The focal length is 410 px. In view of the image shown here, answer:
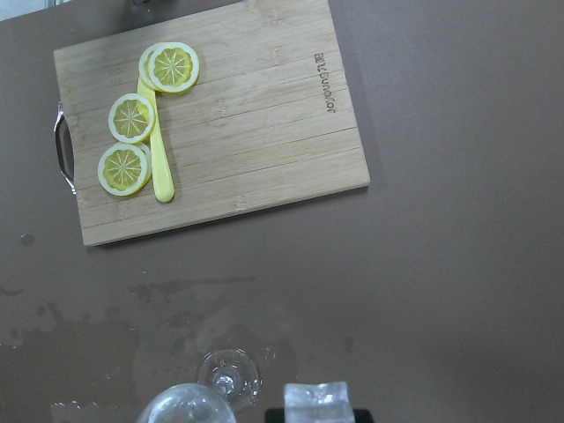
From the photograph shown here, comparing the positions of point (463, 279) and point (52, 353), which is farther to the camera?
point (52, 353)

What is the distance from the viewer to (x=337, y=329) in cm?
44.3

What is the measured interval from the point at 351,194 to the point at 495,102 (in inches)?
7.38

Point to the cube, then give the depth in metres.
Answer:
(315, 397), 0.138 metres

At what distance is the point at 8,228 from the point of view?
49.0 cm

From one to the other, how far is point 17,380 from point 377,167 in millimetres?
483

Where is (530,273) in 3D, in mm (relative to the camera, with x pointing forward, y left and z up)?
(428, -261, -67)

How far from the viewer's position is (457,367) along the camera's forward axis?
0.427 m

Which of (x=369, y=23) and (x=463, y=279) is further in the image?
(x=369, y=23)

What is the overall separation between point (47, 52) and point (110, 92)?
115 mm

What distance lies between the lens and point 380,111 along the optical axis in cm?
46.0

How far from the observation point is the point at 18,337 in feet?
1.565

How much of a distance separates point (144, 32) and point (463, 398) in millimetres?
540

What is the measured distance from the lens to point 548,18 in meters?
0.450

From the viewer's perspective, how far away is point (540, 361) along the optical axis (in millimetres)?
419

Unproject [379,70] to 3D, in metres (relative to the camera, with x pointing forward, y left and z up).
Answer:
(0.464, -0.110, 0.159)

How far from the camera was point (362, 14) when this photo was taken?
1.548 feet
